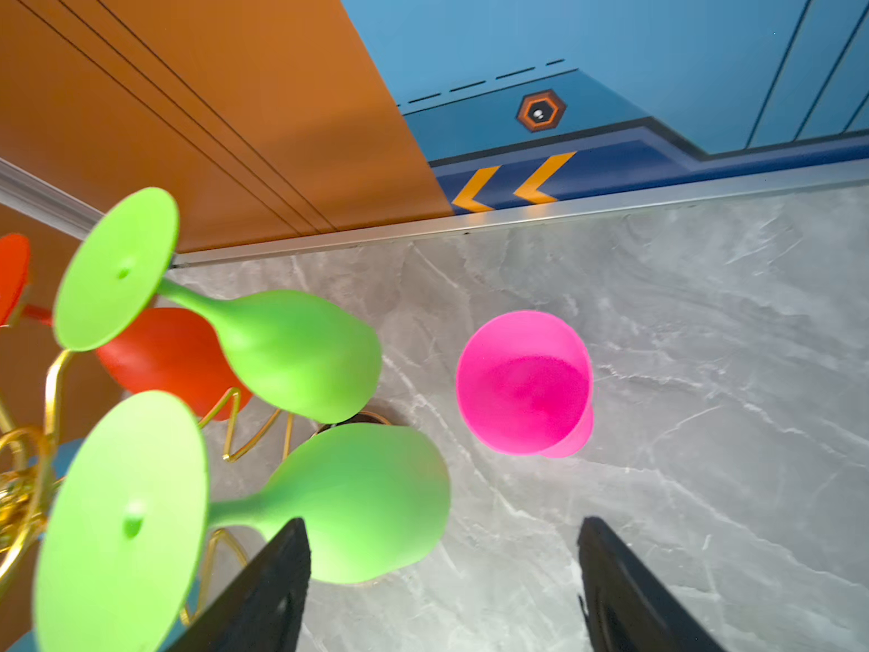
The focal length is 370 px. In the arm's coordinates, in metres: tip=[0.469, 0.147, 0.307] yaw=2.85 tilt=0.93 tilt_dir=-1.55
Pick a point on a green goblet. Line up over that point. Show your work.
Green goblet: at (302, 353)
Where the gripper would land: (560, 504)
Error right in the picture ≈ -0.122 m
Error up in the picture ≈ 0.086 m
Picture right, in the arm's axes = (cos(yaw), sin(yaw)) = (cos(2.85), sin(2.85)) = (-0.958, 0.287)
Picture up, in the arm's axes = (-sin(yaw), cos(yaw)) = (-0.287, -0.958)
Move = error right · picture right + error up · picture up = -0.122 · (-0.958, 0.287) + 0.086 · (-0.287, -0.958) = (0.092, -0.117) m
New position = tip + move = (0.469, 0.147) + (0.092, -0.117) = (0.561, 0.030) m
Length of the move = √(0.092² + (-0.117)²) = 0.149 m
Lined up already (within 0.02 m)? 0.149 ≥ 0.02, so no
